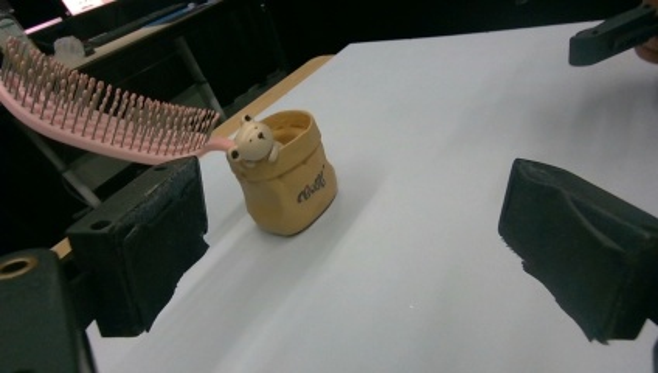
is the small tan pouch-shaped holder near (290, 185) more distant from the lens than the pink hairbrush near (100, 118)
Yes.
